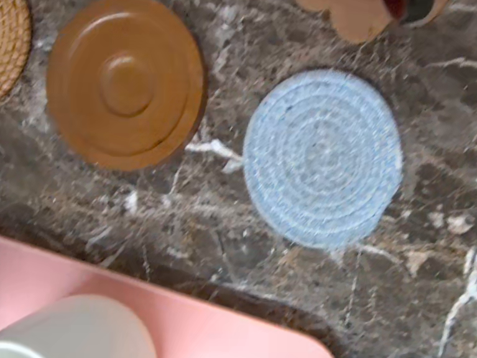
How wide is the blue-grey coaster at pixel (323,141) where the fingers would close on it? Tell me briefly. 4.1 inches
